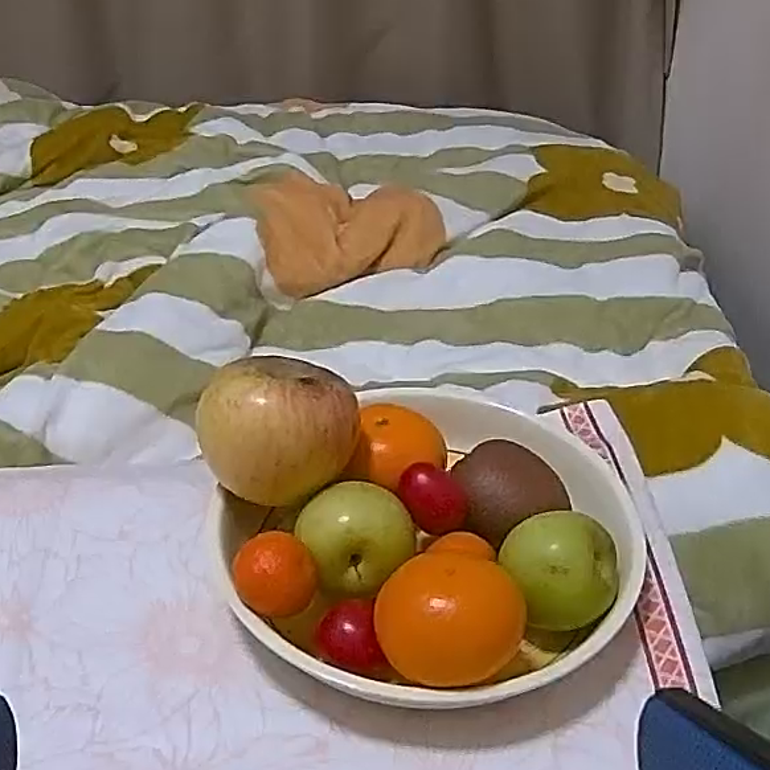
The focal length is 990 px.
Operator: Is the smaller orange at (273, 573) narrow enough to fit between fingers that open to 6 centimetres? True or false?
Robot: True.
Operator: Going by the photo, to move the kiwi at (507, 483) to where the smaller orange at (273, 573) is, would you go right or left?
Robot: left
